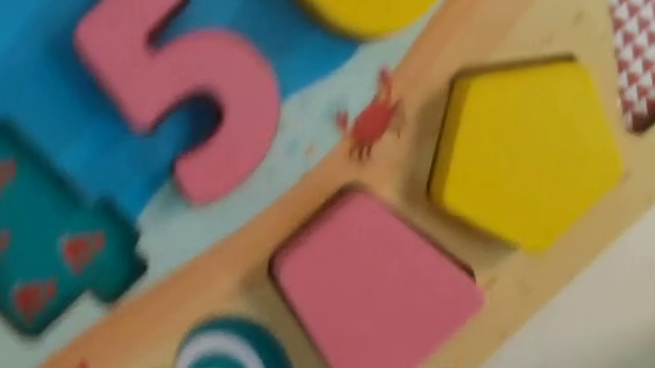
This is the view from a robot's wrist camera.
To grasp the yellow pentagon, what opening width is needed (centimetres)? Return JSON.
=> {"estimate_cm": 3.5}
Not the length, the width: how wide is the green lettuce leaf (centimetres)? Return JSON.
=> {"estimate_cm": null}
